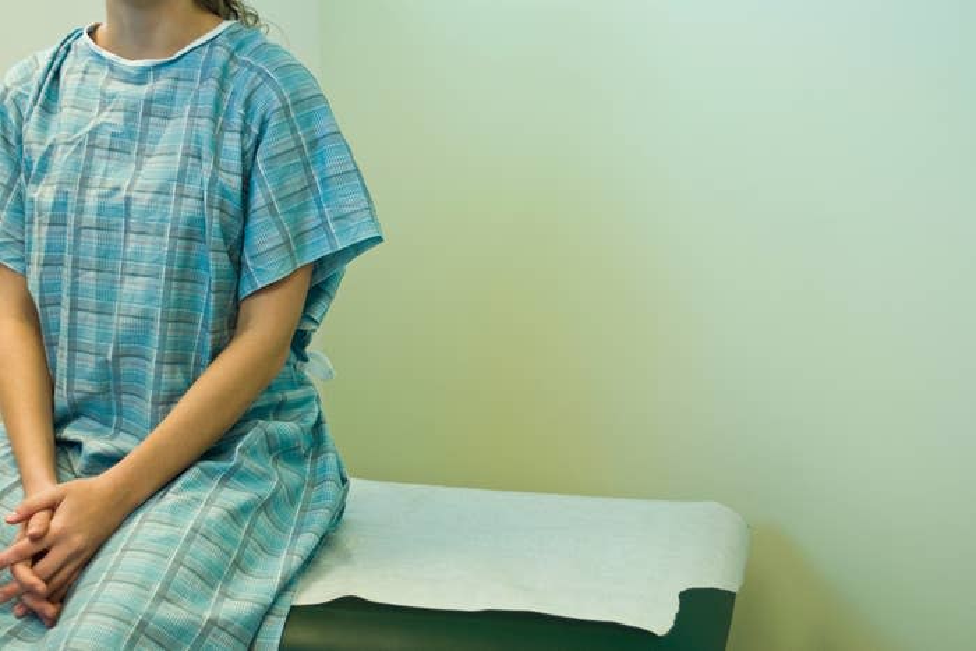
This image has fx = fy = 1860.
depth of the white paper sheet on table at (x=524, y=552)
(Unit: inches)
97.2 inches
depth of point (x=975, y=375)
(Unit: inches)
107.5 inches
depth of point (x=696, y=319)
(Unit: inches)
115.7 inches
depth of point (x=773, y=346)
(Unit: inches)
113.5 inches
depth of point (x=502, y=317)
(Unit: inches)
122.9 inches
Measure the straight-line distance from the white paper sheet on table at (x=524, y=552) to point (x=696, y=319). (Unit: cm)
63.1 centimetres
